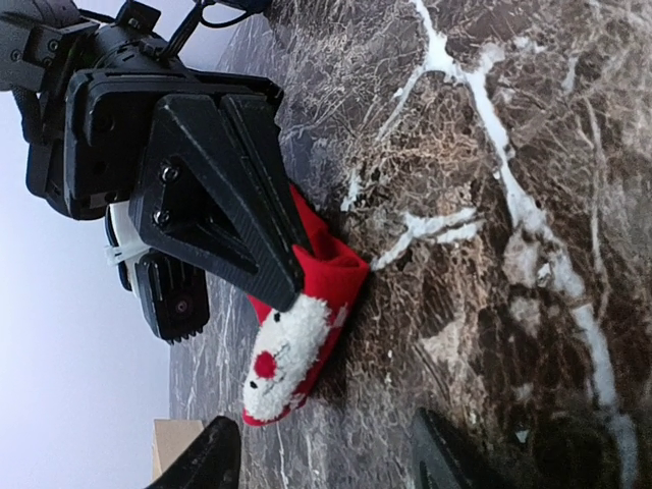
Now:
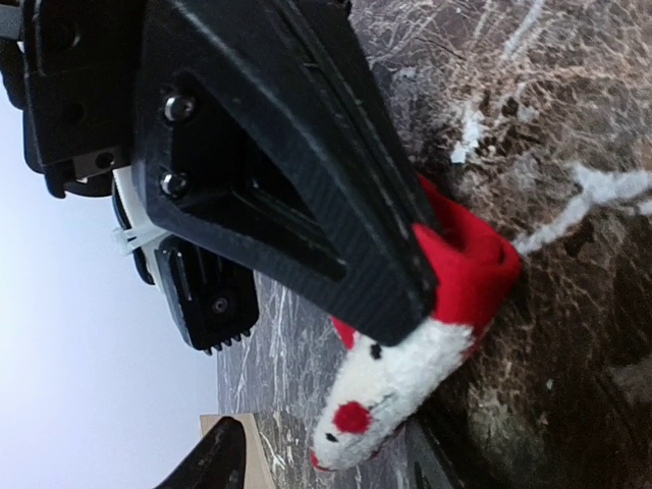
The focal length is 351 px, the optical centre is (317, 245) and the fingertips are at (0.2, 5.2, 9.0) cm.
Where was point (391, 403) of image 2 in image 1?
[287, 352]
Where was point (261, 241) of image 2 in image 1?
[214, 254]
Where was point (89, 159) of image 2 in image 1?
[101, 196]
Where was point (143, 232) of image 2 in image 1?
[127, 250]
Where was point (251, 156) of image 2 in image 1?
[209, 204]
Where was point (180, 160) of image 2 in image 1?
[167, 203]
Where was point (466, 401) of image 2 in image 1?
[344, 373]
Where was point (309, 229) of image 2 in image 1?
[241, 248]
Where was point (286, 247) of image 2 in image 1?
[228, 257]
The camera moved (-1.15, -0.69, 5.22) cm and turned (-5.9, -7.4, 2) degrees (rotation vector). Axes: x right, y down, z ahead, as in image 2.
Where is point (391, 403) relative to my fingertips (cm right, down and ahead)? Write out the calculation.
Same point in image 1: (287, 352)
Lens distortion: too large to triangulate
Estimated depth ≈ 6.5 cm
Right of the camera ≈ 1.5 cm
Down from the camera ≈ 3.2 cm
From the fingertips = (right, down, depth) − fingertips = (1.5, 3.2, 6.5) − (0.2, 5.2, 9.0) = (1.3, -2.0, -2.5) cm
Between the fingers? no
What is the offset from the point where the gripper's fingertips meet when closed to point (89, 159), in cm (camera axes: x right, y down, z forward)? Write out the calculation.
Same point in image 1: (101, 196)
Lens distortion: too large to triangulate
Estimated depth ≈ 8.7 cm
Right of the camera ≈ -6.8 cm
Down from the camera ≈ -2.6 cm
From the fingertips = (right, down, depth) − fingertips = (-6.8, -2.6, 8.7) − (0.2, 5.2, 9.0) = (-7.0, -7.8, -0.3) cm
Between the fingers? no
